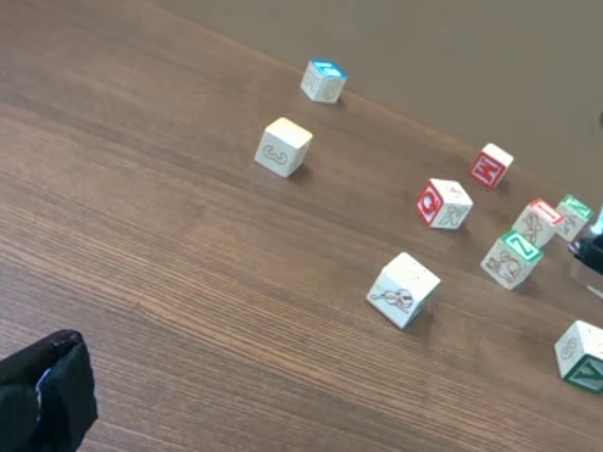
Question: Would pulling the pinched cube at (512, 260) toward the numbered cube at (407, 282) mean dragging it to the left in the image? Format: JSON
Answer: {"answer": "yes"}

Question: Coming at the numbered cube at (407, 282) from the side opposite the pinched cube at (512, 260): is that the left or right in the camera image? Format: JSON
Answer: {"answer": "left"}

